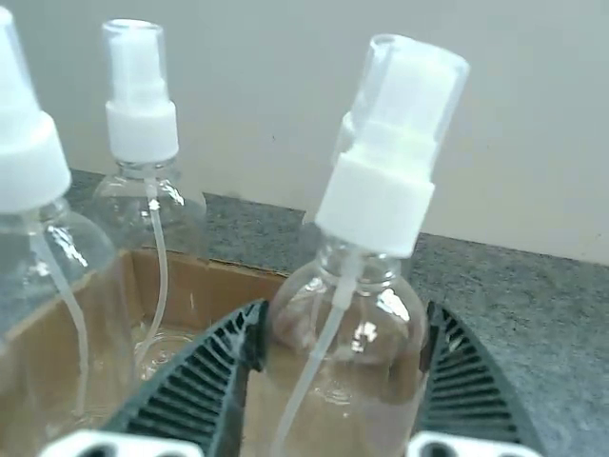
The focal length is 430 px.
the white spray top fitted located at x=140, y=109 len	4.4 cm
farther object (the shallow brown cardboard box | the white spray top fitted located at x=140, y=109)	the shallow brown cardboard box
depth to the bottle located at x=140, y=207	15.2 cm
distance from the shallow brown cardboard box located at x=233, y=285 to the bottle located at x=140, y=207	7.0 cm
